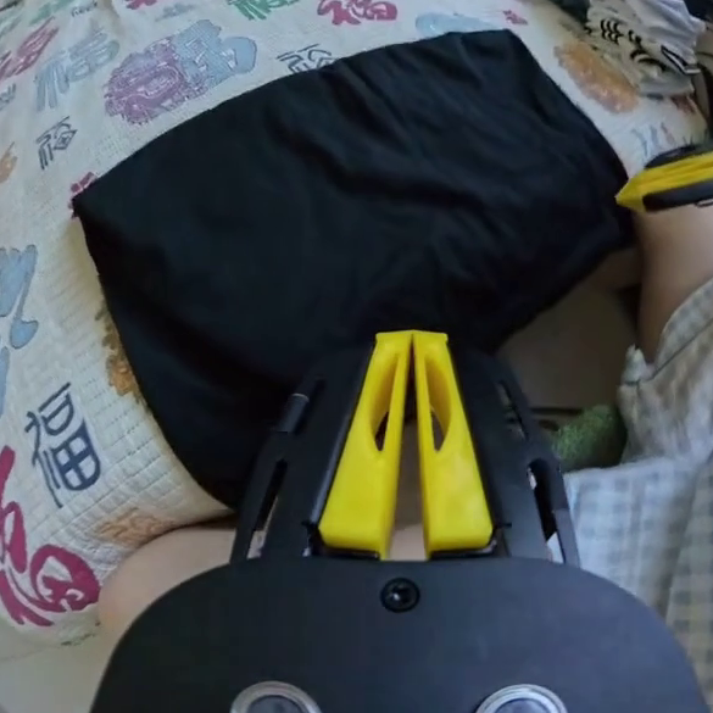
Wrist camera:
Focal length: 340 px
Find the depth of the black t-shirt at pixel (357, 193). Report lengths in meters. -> 0.254 meters.
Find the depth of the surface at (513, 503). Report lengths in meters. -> 0.064 meters.
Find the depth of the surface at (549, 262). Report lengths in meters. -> 0.283 meters.
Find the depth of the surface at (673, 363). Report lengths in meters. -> 0.236 meters.
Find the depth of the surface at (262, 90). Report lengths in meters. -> 0.252 meters.
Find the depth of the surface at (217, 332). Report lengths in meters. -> 0.232 meters.
